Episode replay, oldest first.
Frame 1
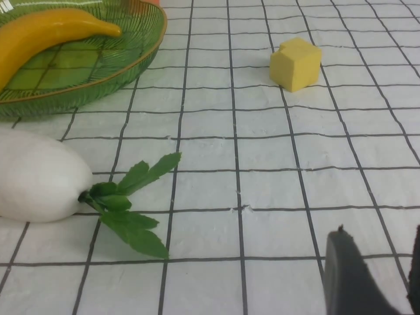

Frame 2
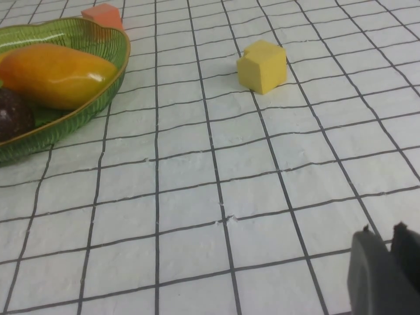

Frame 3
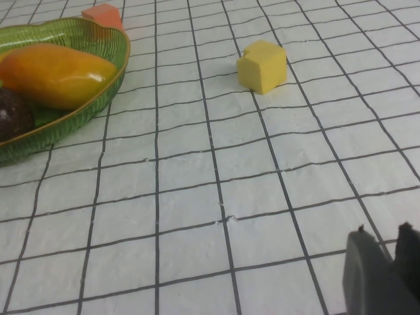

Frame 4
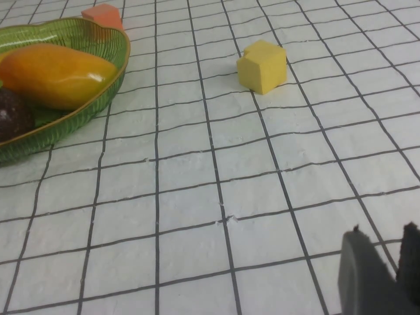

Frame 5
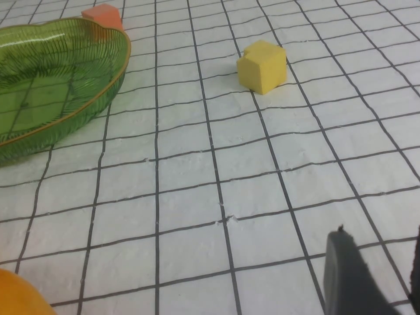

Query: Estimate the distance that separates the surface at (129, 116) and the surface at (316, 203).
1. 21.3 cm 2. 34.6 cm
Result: 1
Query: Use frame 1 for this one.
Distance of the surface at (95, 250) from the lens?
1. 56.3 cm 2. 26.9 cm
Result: 2
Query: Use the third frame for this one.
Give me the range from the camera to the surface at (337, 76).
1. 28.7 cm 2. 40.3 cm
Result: 2
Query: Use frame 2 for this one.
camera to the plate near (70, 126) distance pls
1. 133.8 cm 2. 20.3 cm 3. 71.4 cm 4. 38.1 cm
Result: 4
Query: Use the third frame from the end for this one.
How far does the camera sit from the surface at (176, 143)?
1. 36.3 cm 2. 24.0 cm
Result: 1
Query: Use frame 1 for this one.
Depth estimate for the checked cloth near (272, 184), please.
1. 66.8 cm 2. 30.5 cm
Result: 2
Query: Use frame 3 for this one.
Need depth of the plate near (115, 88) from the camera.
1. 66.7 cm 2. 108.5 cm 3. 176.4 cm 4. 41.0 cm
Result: 4
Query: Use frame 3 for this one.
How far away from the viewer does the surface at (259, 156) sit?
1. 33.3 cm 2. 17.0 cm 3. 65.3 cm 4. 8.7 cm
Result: 1
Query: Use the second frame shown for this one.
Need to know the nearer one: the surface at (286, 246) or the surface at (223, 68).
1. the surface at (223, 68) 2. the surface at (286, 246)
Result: 2
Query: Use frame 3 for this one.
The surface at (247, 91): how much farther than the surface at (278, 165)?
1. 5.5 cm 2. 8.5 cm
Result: 2
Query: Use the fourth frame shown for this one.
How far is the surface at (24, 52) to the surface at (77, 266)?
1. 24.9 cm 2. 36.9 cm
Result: 1
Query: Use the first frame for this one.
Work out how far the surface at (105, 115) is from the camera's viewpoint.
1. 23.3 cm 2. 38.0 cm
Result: 2
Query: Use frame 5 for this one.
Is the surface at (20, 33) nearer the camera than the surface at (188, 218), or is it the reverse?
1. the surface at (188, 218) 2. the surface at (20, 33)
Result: 1
